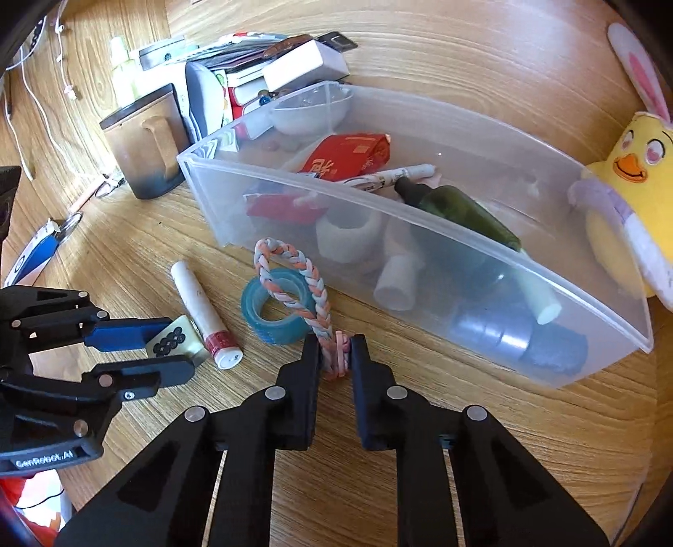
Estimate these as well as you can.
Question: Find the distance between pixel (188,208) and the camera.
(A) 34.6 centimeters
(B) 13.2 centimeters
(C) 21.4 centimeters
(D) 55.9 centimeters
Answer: C

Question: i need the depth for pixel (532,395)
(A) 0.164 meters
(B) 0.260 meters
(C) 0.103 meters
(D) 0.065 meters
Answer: C

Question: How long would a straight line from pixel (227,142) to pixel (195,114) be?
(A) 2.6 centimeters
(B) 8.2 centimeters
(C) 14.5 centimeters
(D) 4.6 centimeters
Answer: C

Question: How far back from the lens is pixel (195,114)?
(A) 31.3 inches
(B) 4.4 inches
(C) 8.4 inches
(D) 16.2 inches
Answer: C

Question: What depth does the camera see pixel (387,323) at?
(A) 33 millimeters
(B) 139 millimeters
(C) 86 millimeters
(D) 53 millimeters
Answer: B

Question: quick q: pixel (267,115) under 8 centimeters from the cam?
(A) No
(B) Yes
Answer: A

